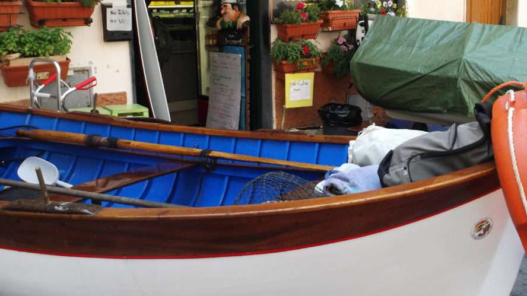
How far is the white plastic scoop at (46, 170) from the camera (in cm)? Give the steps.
Edges: (19, 178), (72, 185)
Physical size ≈ 37.3 cm
Apparent size = √((72 − 19)² + (185 − 178)²) = 53 px
Focal length ≈ 600 px
Depth = focal length × physical size ÷ apparent size = 600 × 37.3 ÷ 53 = 422.3 cm
